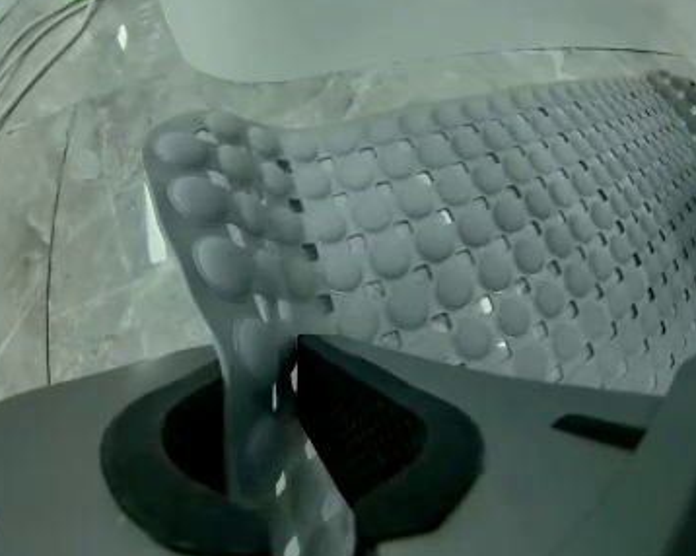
Give an estimate of the distance between the spot at (121, 245) and the spot at (463, 306). Answer in centimeters. Reply in plain English. The straight-line distance between the spot at (121, 245) and the spot at (463, 306) is 19.0 cm.
What's the z-distance of the spot at (121, 245) from the camera? Answer in centimeters. Reply in plain English. Along the camera's viewing axis, the spot at (121, 245) is 13.6 cm out.
Camera-to-spot at (506, 278) range? Answer in centimeters. Reply in plain English. The spot at (506, 278) lies at roughly 16.1 cm from the camera.
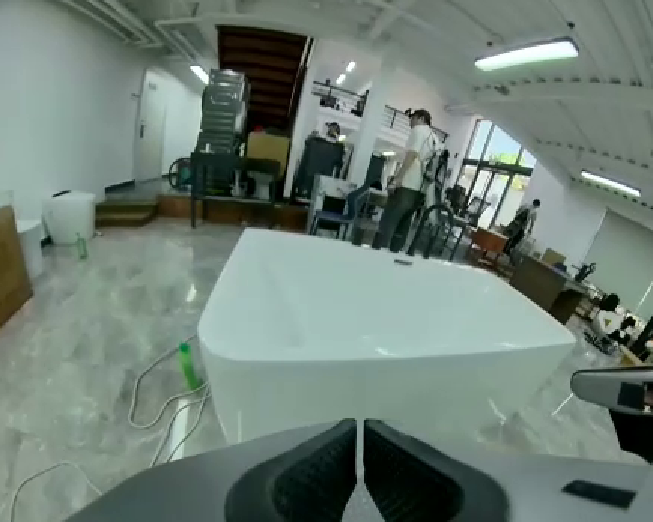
Give an estimate of the distance between the spot at (181, 330) and the spot at (488, 127). Answer in centimeters. Reply in plain English. The straight-line distance between the spot at (181, 330) and the spot at (488, 127) is 698.5 cm.
What's the z-distance of the spot at (185, 224) from the camera? Answer in centimeters. Reply in plain English. Along the camera's viewing axis, the spot at (185, 224) is 260.5 cm out.
Camera-to-spot at (181, 330) range? Answer in centimeters. Reply in plain English. The spot at (181, 330) lies at roughly 105.5 cm from the camera.
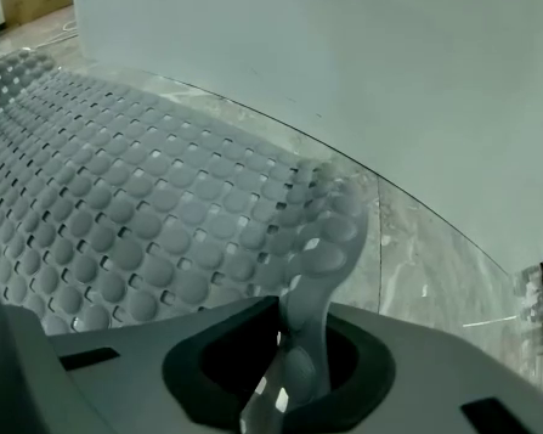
Give an estimate of the distance between the spot at (367, 204) and the spot at (289, 49). Answer in centimeters. Reply in plain English. The straight-line distance between the spot at (367, 204) and the spot at (289, 49) is 22.2 cm.
What's the z-distance of the spot at (191, 159) from the camera? Answer in centimeters. Reply in plain English. Along the camera's viewing axis, the spot at (191, 159) is 17.2 cm out.
Camera-to-spot at (431, 292) range? Answer in centimeters. Reply in plain English. The spot at (431, 292) lies at roughly 19.3 cm from the camera.
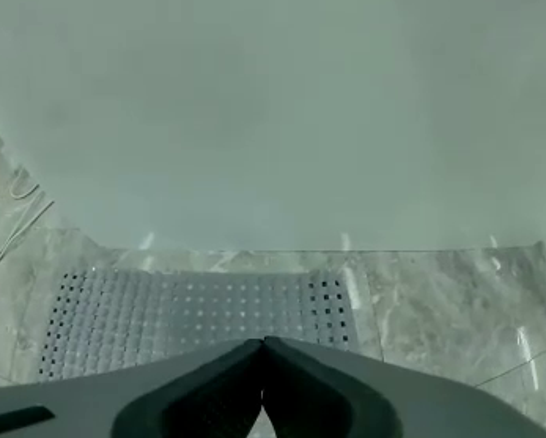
Give an estimate of the distance between the spot at (332, 284) and the spot at (359, 260). Answer in centimeters. Reply in plain English. The straight-line distance between the spot at (332, 284) and the spot at (359, 260) is 9.8 cm.
What's the z-distance of the spot at (277, 216) from the camera? Answer in centimeters. Reply in plain English. Along the camera's viewing axis, the spot at (277, 216) is 45.5 cm out.
Camera-to-spot at (359, 260) range? Answer in centimeters. Reply in plain English. The spot at (359, 260) lies at roughly 55.4 cm from the camera.
